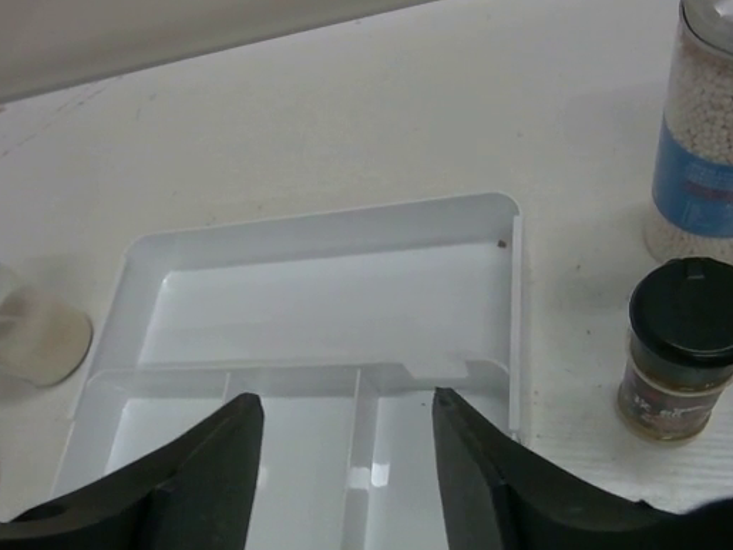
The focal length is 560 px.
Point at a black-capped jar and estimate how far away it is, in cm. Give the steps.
Location: (699, 315)
Opposite edges: (629, 310), (731, 380)
Size in pixels = √((731 − 629)² + (380 − 310)²) = 124 px
Physical size ≈ 4.1 cm
Distance = focal length × physical size ÷ size in pixels = 560 × 4.1 ÷ 124 = 18.5 cm
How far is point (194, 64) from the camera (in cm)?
54.5
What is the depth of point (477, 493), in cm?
8.6
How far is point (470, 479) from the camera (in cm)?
9.1
